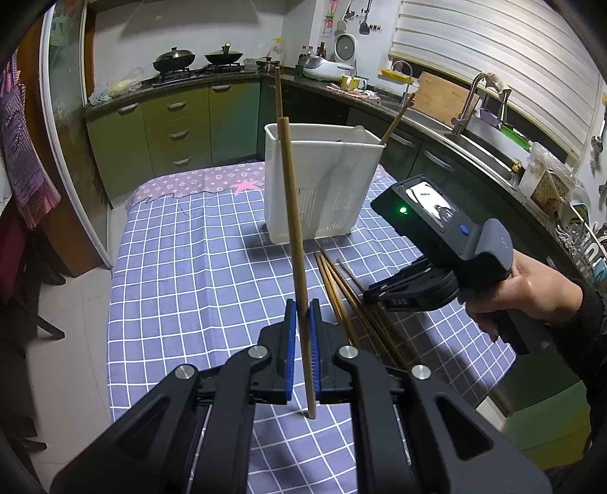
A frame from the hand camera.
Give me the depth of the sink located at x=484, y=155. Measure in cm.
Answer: 78.0 cm
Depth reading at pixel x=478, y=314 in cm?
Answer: 16.2 cm
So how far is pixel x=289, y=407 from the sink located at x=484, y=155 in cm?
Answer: 121.5 cm
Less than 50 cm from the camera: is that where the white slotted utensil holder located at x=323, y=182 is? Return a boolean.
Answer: true
